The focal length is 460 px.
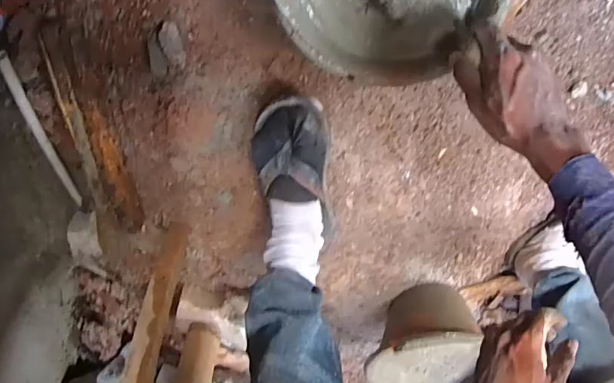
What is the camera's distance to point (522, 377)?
369 millimetres

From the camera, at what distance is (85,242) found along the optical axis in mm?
1036

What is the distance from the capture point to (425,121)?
2.302ft

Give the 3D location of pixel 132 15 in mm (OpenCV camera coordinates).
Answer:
(-270, -247, 619)

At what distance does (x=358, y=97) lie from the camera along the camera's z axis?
2.244 ft

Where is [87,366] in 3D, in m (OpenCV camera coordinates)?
(-0.658, 0.517, 1.174)

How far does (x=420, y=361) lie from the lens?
80.8 cm

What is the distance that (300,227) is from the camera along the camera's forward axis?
0.678m

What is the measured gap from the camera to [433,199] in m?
0.778

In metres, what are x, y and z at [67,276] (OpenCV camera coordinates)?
(-0.649, 0.242, 1.109)

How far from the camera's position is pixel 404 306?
852mm

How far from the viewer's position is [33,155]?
90.8 cm
